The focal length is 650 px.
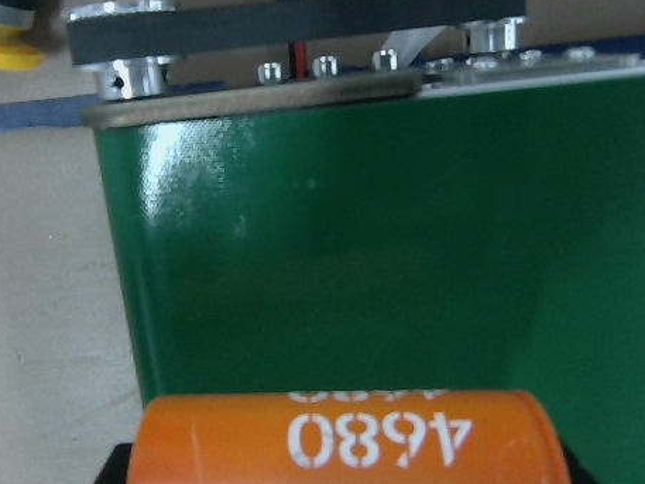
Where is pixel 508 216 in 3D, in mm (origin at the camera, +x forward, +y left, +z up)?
(169, -47, 7)

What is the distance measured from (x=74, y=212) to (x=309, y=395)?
0.432 feet

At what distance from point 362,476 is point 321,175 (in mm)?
71

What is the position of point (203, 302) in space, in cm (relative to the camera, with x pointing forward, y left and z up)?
(16.5, 3.0, -1.5)

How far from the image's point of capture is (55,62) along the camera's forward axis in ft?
0.690

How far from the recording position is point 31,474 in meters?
0.252

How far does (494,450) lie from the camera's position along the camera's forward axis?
12.0 centimetres

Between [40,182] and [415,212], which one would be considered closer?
[415,212]

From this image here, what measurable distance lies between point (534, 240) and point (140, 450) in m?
0.109

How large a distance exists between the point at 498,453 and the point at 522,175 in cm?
7.4

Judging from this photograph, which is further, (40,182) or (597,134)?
(40,182)

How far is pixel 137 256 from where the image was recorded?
160mm

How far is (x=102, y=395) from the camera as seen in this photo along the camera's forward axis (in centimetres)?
24.7

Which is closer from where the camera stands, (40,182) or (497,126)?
(497,126)

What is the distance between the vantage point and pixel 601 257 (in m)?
0.177

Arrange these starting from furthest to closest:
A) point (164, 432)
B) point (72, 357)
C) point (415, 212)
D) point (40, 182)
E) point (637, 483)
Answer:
point (72, 357) > point (40, 182) > point (637, 483) > point (415, 212) > point (164, 432)

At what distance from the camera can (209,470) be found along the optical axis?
0.118 metres

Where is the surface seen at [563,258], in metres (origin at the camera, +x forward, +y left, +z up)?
(0.175, -0.063, -0.004)

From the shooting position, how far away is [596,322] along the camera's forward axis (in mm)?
182

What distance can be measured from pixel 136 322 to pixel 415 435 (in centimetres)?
8.0

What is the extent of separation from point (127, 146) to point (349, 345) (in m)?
0.076

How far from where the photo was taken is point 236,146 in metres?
0.154

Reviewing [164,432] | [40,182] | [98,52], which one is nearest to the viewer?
[164,432]
